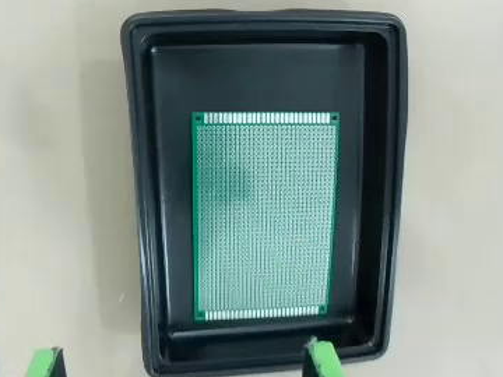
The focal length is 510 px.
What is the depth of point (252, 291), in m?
0.29
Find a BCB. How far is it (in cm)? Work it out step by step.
Pixel: (267, 217)
Edges: (193, 216), (334, 216)
Apparent span = 334 - 193 = 141 px
Actual span ≈ 7.9 cm
Depth = focal length × actual span / apparent span = 510 × 7.9 / 141 = 28.6 cm
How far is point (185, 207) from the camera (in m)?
0.27
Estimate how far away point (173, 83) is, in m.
0.25
